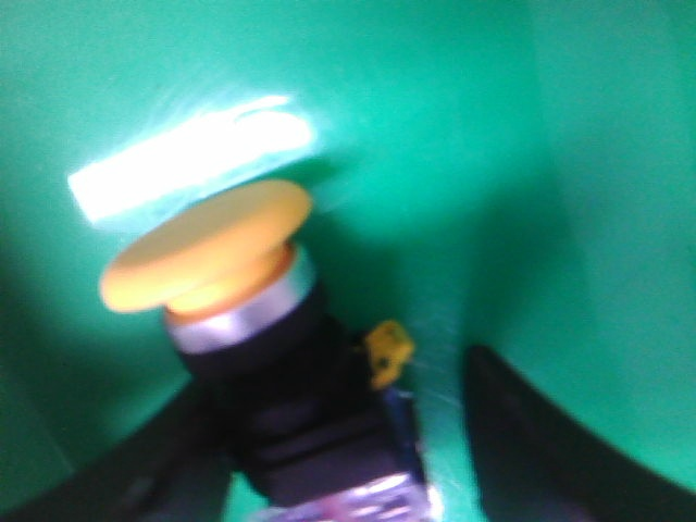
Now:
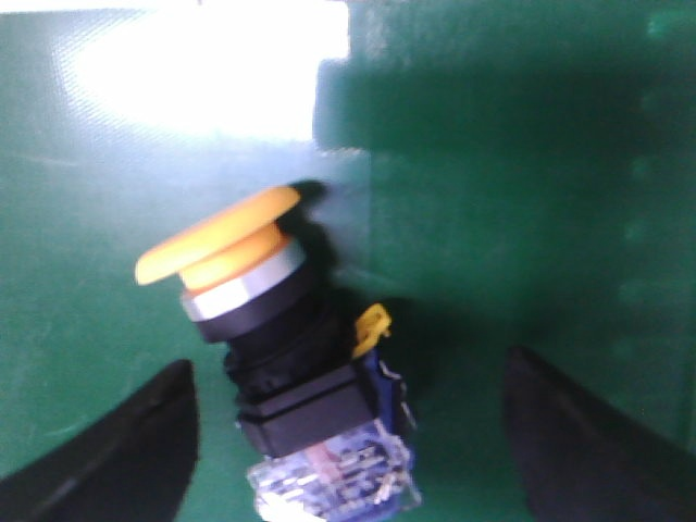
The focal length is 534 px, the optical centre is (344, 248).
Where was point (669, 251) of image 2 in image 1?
out of view
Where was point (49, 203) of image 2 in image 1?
out of view
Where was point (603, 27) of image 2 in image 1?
out of view
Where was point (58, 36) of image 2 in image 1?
out of view
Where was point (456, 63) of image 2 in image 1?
out of view
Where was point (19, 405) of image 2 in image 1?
out of view
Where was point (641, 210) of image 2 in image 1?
out of view
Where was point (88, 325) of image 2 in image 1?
out of view
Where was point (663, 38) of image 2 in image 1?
out of view
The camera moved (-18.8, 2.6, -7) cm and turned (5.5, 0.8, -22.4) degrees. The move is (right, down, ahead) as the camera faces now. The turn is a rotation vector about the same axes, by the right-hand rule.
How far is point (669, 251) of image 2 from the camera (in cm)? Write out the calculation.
In image 1: out of view, so can't triangulate
Depth: about 12.9 cm
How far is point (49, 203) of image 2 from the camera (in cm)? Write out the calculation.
In image 1: out of view, so can't triangulate
Depth: about 13.9 cm
